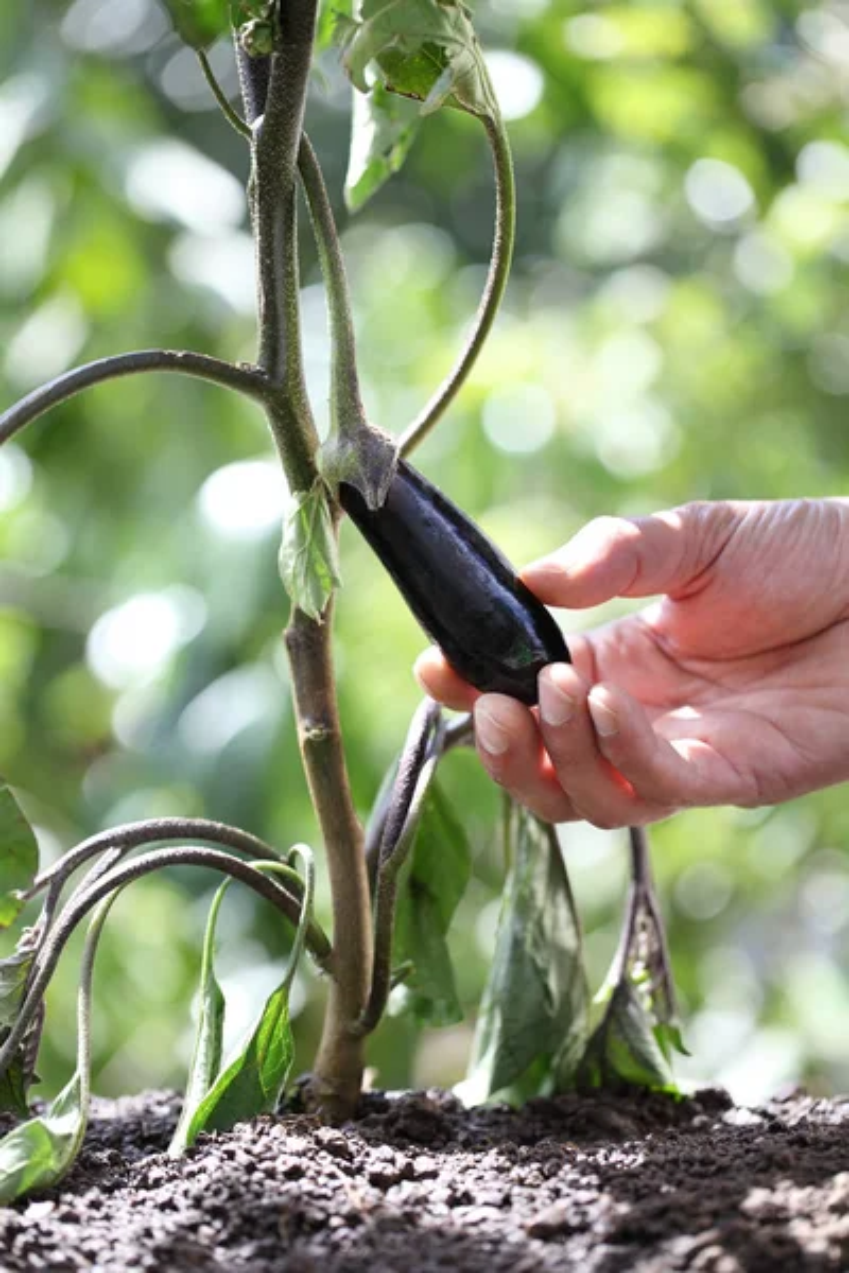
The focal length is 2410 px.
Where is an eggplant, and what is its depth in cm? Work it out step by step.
Pixel: (459, 586)
Edges: (344, 482), (535, 701)
Size in pixels = √((535 - 344)² + (701 - 482)²) = 291 px
Real size ≈ 9.3 cm
Depth = focal length · real size / size in pixels = 2410 · 9.3 / 291 = 77.0 cm
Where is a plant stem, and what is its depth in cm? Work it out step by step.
Pixel: (338, 862)
Edges: (313, 620), (351, 1112)
Size in pixels = √((351 - 313)² + (1112 - 620)²) = 493 px
Real size ≈ 16.3 cm
Depth = focal length · real size / size in pixels = 2410 · 16.3 / 493 = 79.7 cm
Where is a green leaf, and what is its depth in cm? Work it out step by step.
Pixel: (531, 974)
Edges: (523, 1093), (544, 824)
Size in pixels = √((544 - 523)² + (1093 - 824)²) = 270 px
Real size ≈ 9.8 cm
Depth = focal length · real size / size in pixels = 2410 · 9.8 / 270 = 87.5 cm
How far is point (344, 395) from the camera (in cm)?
74.6
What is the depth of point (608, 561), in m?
0.828
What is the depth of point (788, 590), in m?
0.897
